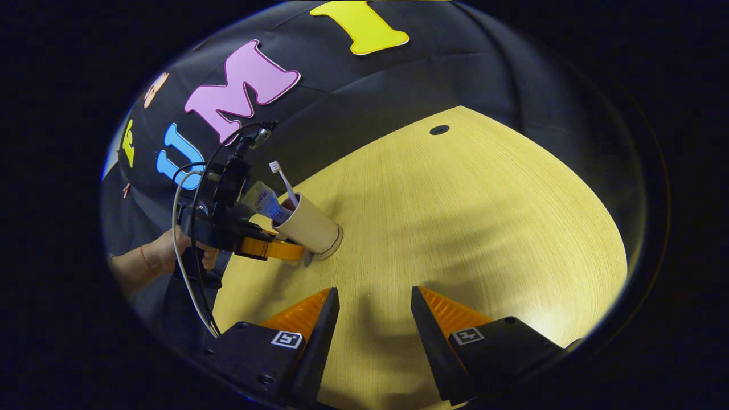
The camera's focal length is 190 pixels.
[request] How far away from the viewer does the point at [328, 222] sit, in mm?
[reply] 317 millimetres
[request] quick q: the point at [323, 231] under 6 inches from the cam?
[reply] nope
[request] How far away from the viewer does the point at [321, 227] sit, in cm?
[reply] 30.2 centimetres
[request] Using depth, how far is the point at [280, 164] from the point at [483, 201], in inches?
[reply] 23.8 inches
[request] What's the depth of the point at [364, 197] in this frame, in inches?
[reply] 14.5 inches
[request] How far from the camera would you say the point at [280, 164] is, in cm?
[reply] 56.9 centimetres
